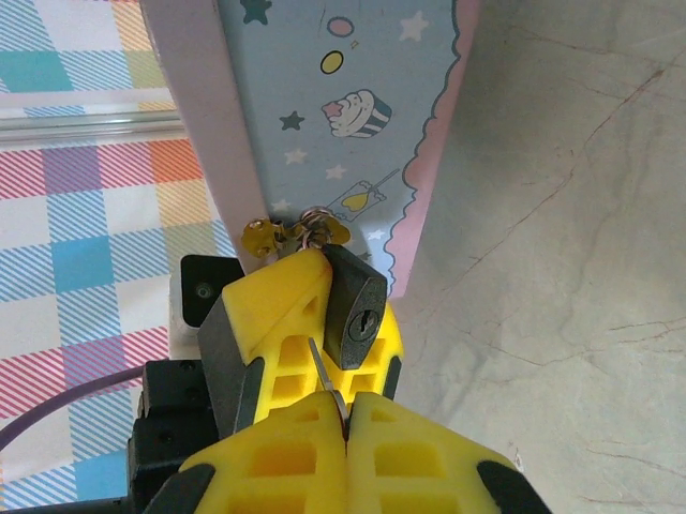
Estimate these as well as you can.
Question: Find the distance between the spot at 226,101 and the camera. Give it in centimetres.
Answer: about 11.0cm

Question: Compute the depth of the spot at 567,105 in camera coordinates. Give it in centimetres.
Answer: about 13.4cm

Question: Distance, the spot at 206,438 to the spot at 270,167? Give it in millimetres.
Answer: about 102mm

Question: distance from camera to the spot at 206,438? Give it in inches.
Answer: about 6.1in

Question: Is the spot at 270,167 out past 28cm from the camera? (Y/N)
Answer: N

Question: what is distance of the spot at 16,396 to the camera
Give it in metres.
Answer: about 0.619m

